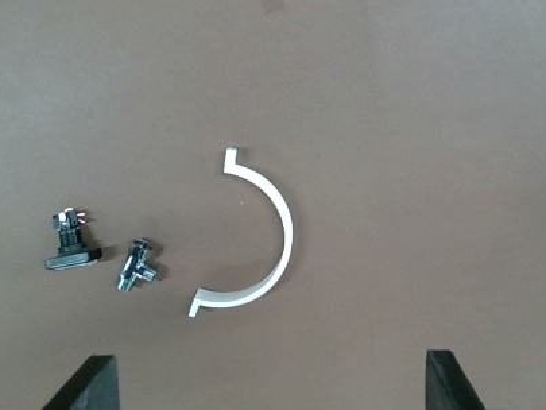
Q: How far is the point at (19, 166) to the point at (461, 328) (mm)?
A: 534
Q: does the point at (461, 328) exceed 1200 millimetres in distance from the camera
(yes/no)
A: No.
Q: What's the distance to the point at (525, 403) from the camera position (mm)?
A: 610
